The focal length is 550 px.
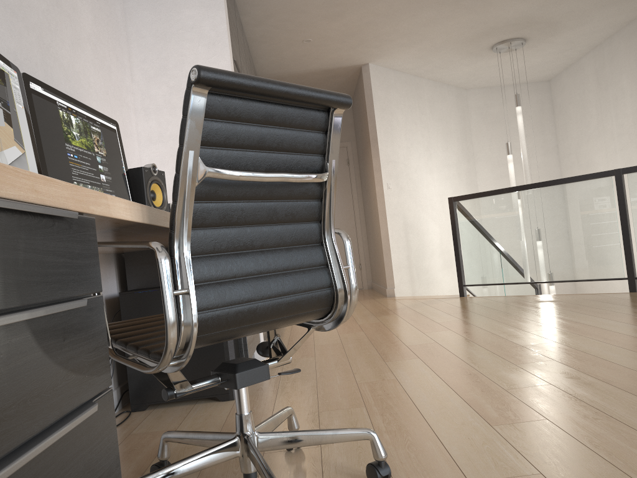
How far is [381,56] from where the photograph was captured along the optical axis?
6.19 meters

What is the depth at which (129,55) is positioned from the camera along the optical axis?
331cm

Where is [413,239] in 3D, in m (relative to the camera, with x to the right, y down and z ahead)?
(1.15, 0.01, 6.66)

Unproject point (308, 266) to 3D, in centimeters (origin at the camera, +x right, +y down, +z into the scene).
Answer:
(-2, 7, 141)

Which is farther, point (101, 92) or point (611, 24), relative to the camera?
point (611, 24)

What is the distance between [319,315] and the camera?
1450 mm

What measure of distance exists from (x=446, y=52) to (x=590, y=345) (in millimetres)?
4458

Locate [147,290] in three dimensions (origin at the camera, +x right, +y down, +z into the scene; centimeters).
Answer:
(-75, 23, 243)

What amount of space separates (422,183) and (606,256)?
107 inches

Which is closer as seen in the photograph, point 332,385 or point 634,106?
point 332,385

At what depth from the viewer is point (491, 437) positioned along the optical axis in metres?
1.64

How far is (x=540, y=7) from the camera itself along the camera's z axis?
529 centimetres

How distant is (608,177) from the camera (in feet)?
14.8

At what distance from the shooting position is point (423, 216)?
6.85 metres

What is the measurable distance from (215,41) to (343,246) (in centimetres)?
484

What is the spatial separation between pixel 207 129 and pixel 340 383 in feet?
5.44

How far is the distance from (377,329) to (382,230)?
250 centimetres

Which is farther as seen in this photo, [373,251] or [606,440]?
[373,251]

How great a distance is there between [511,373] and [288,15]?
12.2 ft

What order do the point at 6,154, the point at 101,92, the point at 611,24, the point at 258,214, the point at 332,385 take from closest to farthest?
the point at 258,214
the point at 6,154
the point at 332,385
the point at 101,92
the point at 611,24

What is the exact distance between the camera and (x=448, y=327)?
375 centimetres

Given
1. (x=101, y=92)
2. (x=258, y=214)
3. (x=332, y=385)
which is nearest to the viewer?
(x=258, y=214)

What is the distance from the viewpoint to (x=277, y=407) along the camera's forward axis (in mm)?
2222
